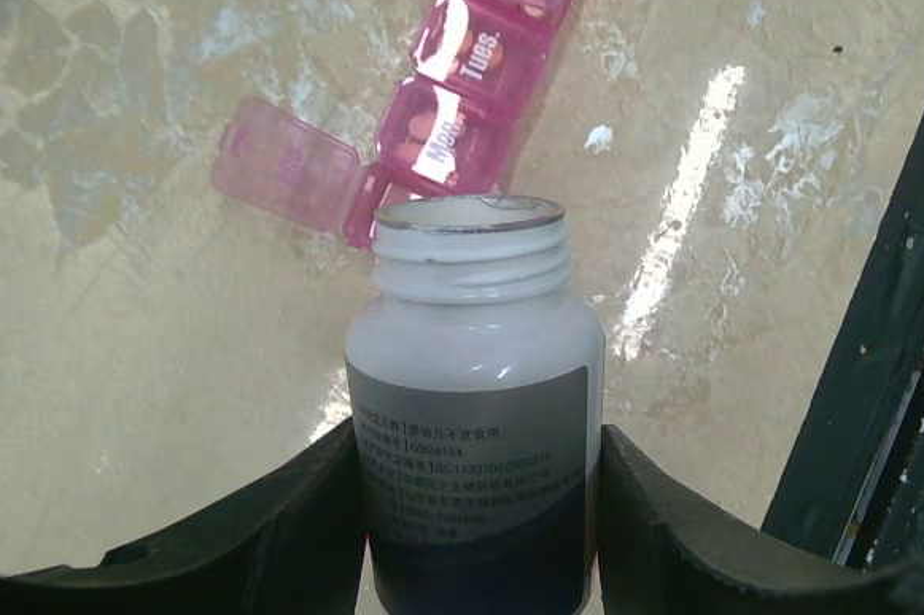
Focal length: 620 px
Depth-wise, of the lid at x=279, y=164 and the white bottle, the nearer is the white bottle.
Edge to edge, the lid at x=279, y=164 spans 27 millimetres.
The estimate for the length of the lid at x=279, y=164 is 41 millimetres.
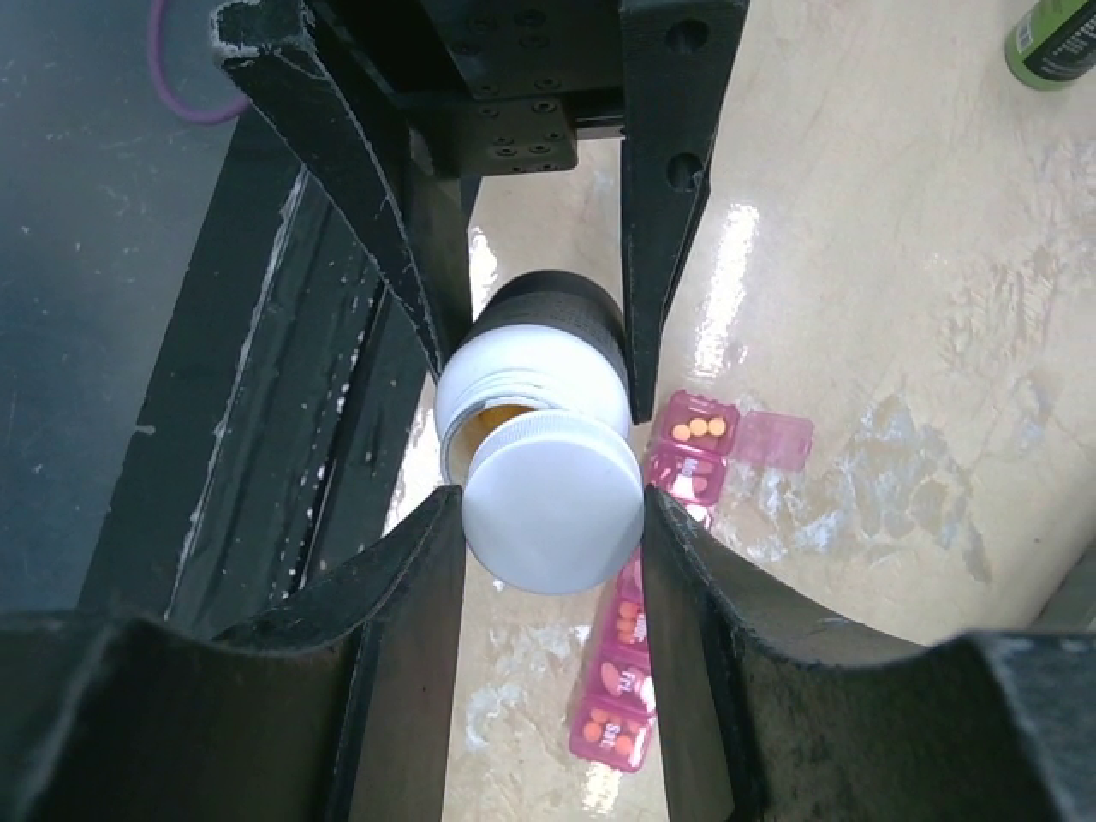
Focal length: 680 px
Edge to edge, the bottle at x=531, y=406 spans 46 millimetres.
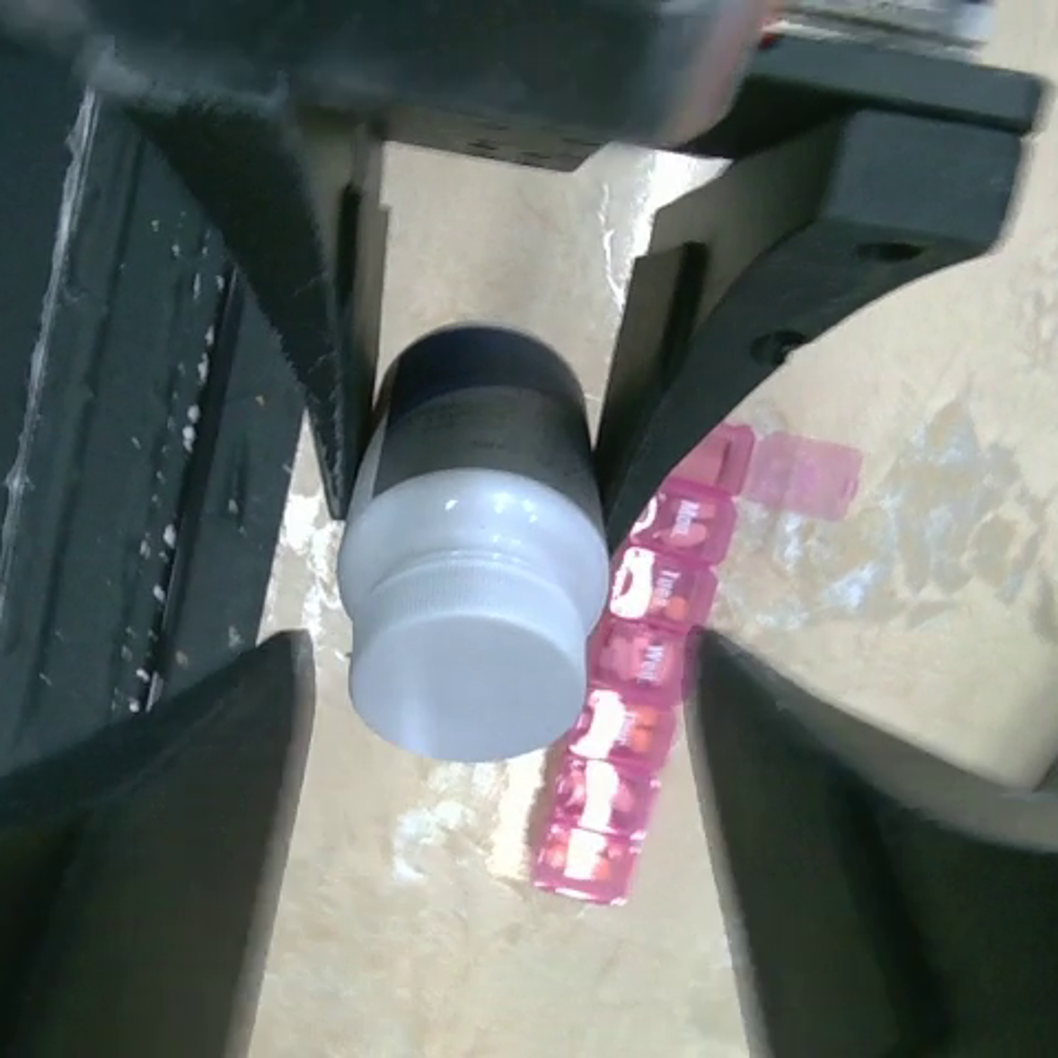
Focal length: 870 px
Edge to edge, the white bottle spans 48 millimetres.
